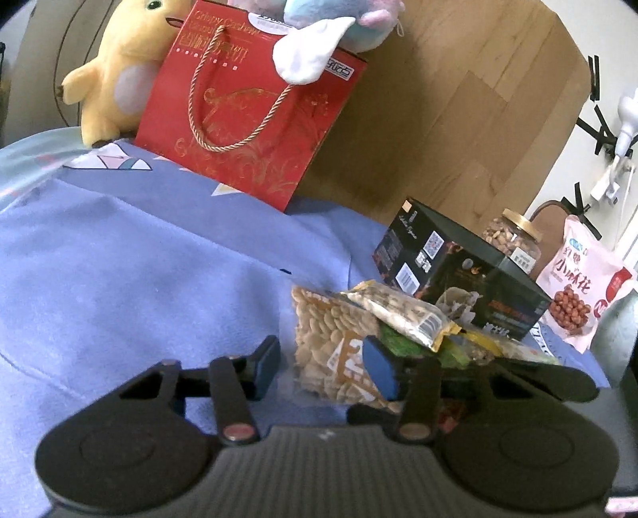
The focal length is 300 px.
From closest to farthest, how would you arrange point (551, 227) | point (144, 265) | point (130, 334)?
point (130, 334)
point (144, 265)
point (551, 227)

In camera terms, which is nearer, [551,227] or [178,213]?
[178,213]

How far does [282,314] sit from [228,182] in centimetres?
18.5

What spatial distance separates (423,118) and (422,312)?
0.323m

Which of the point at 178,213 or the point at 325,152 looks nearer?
the point at 178,213

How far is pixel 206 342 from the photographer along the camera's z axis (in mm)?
144

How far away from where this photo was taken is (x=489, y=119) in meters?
0.378

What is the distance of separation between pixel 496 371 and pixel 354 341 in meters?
0.104

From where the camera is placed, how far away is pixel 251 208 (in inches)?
11.15

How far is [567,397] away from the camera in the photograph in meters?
0.121

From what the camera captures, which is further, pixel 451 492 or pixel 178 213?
pixel 178 213

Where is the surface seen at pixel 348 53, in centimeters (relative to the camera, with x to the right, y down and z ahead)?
(2.2, -22.0, 23.7)

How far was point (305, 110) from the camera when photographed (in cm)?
26.9

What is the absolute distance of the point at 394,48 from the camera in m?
0.325

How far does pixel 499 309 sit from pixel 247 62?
0.362 meters

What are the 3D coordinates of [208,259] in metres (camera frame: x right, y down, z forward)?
(-0.082, -0.009, 0.195)

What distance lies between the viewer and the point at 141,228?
0.184 metres

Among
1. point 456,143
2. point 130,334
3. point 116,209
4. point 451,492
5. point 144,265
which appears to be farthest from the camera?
point 456,143

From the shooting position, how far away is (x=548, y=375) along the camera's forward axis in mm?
140

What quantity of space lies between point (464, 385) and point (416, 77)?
426 millimetres

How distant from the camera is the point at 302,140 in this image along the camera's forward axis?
0.940 feet

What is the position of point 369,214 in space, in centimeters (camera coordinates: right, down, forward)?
(7.0, -9.6, 47.4)
